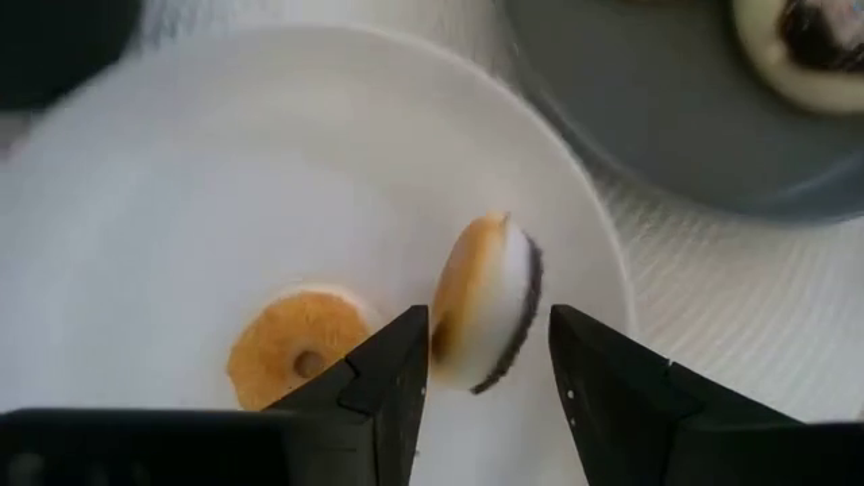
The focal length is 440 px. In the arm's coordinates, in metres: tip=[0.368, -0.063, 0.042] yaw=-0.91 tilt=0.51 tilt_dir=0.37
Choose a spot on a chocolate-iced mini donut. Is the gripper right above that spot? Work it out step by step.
Chocolate-iced mini donut: pixel (486, 313)
Where the gripper would land: (476, 324)
Offset right in the picture: about -0.002 m
Offset up in the picture: about 0.003 m
Picture right, in the arm's axes = (cos(yaw), sin(yaw)) = (cos(-0.91), sin(-0.91)) = (0.614, -0.790)
Picture up, in the arm's axes = (-sin(yaw), cos(yaw)) = (0.790, 0.614)
Move = offset right * picture right + offset up * picture up = -0.002 * (0.614, -0.790) + 0.003 * (0.790, 0.614) = (0.001, 0.003) m
Goal = tip + move = (0.368, -0.063) + (0.001, 0.003) = (0.369, -0.060) m
Length of the move = sqrt(0.001^2 + 0.003^2) = 0.003 m
Lined up (within 0.02 m)? 0.003 < 0.02, so yes
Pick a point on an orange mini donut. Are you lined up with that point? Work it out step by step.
Orange mini donut: pixel (299, 350)
Where the gripper would land: (476, 324)
Offset right in the picture: about -0.048 m
Offset up in the picture: about -0.008 m
Picture right, in the arm's axes = (cos(yaw), sin(yaw)) = (cos(-0.91), sin(-0.91)) = (0.614, -0.790)
Picture up, in the arm's axes = (-sin(yaw), cos(yaw)) = (0.790, 0.614)
Move = offset right * picture right + offset up * picture up = -0.048 * (0.614, -0.790) + (-0.008) * (0.790, 0.614) = (-0.036, 0.033) m
Goal = tip + move = (0.368, -0.063) + (-0.036, 0.033) = (0.332, -0.030) m
Length of the move = sqrt((-0.036)^2 + 0.033^2) = 0.049 m
Lined up (within 0.02 m)? 0.049 >= 0.02, so no
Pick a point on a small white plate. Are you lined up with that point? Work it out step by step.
Small white plate: pixel (204, 203)
Where the gripper would land: (476, 324)
Offset right in the picture: about -0.080 m
Offset up in the picture: about 0.038 m
Picture right, in the arm's axes = (cos(yaw), sin(yaw)) = (cos(-0.91), sin(-0.91)) = (0.614, -0.790)
Picture up, in the arm's axes = (-sin(yaw), cos(yaw)) = (0.790, 0.614)
Move = offset right * picture right + offset up * picture up = -0.080 * (0.614, -0.790) + 0.038 * (0.790, 0.614) = (-0.019, 0.087) m
Goal = tip + move = (0.368, -0.063) + (-0.019, 0.087) = (0.349, 0.024) m
Length of the move = sqrt((-0.019)^2 + 0.087^2) = 0.089 m
Lined up (within 0.02 m)? 0.089 >= 0.02, so no
